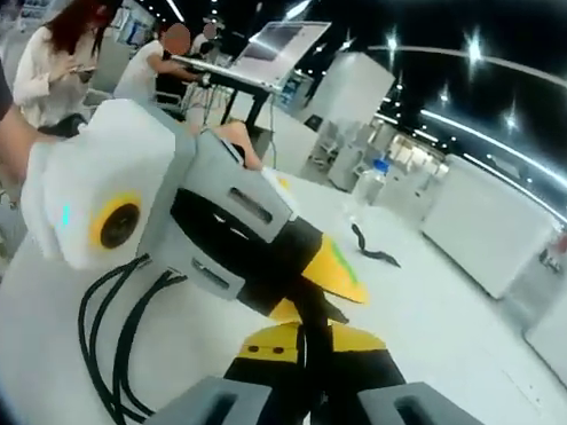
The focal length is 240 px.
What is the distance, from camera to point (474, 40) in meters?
1.73

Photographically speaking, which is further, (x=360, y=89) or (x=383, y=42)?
(x=360, y=89)

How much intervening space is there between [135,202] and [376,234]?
50.6cm

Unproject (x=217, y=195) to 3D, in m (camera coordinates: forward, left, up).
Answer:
(0.121, 0.034, 0.009)

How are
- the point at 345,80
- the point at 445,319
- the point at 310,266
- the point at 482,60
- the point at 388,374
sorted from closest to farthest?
1. the point at 388,374
2. the point at 310,266
3. the point at 445,319
4. the point at 482,60
5. the point at 345,80

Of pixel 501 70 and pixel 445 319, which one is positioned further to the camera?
pixel 501 70

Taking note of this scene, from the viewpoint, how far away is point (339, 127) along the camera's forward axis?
13.750 ft

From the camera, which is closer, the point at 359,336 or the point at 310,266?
the point at 359,336

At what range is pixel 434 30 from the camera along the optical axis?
212.8 centimetres

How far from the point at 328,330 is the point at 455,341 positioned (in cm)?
30.6

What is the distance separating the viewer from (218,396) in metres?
0.05

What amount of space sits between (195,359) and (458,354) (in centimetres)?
32.5

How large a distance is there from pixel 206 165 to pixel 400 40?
433.1cm

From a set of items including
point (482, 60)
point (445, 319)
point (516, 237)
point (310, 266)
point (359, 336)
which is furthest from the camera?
point (482, 60)

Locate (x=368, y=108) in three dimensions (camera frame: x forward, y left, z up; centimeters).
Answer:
(424.5, -161.0, 206.4)

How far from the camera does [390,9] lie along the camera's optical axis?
229.6 cm

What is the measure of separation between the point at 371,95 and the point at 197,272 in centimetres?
493.3

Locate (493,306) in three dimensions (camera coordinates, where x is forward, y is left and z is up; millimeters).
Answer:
(413, -522, -253)

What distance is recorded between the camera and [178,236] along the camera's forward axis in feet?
0.42

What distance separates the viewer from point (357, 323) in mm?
235

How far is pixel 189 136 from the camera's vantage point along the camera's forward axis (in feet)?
0.35

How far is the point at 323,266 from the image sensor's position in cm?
12.3

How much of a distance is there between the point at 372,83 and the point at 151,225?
4963 mm
